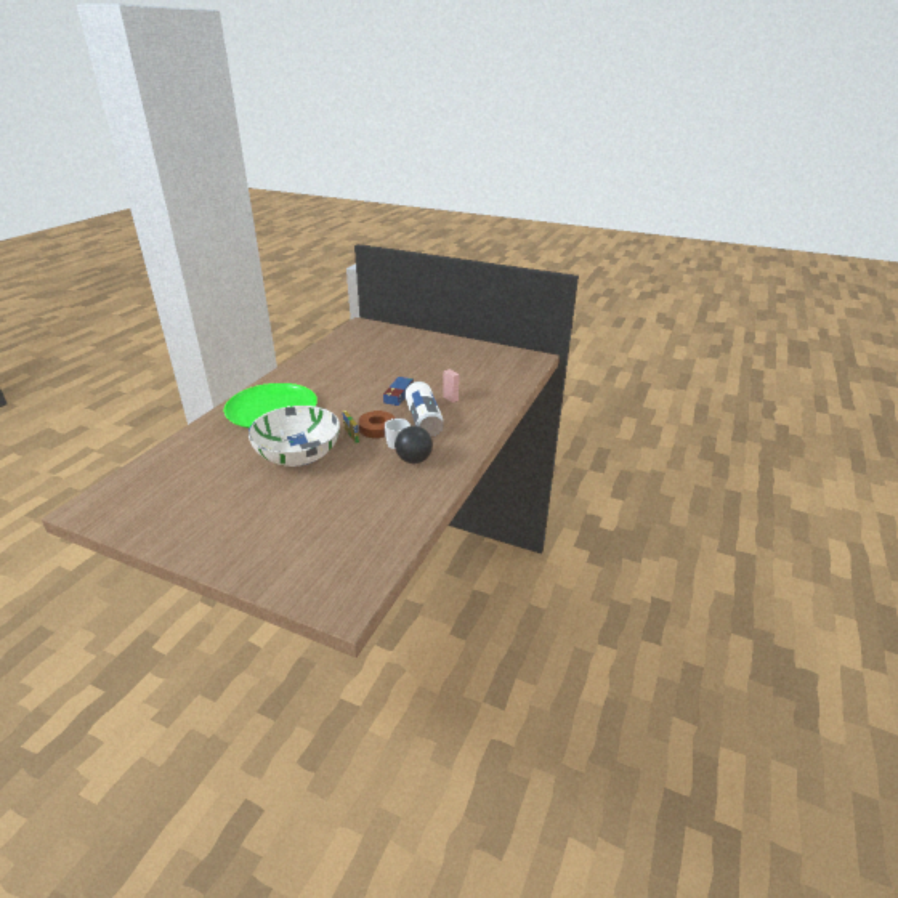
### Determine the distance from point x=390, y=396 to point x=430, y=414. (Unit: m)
0.154 meters

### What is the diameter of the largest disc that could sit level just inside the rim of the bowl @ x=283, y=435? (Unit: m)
0.152 meters

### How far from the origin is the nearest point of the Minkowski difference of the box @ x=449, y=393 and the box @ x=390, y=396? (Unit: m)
0.074 meters

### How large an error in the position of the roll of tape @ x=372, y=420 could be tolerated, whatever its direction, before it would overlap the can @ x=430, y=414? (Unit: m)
0.032 meters

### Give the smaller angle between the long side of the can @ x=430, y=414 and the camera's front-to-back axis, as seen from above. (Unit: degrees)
13°

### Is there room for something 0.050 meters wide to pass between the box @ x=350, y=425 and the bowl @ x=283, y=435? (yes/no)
no

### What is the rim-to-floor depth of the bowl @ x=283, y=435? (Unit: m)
0.049 meters

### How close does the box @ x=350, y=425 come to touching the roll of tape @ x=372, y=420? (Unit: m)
0.014 meters

